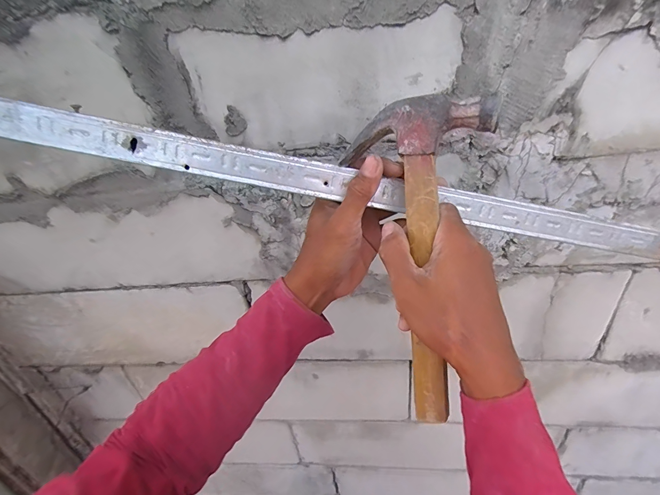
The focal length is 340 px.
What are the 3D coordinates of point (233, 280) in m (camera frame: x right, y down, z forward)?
(-0.161, 0.055, 0.567)

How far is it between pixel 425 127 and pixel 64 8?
425 millimetres

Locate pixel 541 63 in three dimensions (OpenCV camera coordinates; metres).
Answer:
(0.229, -0.199, 0.368)

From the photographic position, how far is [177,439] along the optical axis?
12.10 inches

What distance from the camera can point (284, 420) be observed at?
31.11 inches

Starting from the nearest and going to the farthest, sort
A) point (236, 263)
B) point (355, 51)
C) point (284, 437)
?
point (355, 51) → point (236, 263) → point (284, 437)

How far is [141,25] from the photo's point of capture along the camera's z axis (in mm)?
379

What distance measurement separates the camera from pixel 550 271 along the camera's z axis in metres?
0.518

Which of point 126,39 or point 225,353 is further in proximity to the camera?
point 126,39

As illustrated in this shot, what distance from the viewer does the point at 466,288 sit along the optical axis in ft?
0.790

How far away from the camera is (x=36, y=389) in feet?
2.493

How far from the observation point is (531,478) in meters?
0.218

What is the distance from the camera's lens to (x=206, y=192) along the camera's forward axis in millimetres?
472

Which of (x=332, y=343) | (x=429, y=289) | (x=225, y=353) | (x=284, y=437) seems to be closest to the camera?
(x=429, y=289)

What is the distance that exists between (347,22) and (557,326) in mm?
559

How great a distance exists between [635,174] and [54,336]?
1010 millimetres

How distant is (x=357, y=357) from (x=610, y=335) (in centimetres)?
43.3

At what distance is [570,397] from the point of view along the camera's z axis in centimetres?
66.4

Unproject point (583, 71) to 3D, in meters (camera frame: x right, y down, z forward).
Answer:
(0.276, -0.192, 0.370)

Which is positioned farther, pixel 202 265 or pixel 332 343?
pixel 332 343

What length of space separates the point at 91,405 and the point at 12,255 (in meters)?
0.393

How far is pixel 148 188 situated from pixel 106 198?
0.074m

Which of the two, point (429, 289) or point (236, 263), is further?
point (236, 263)
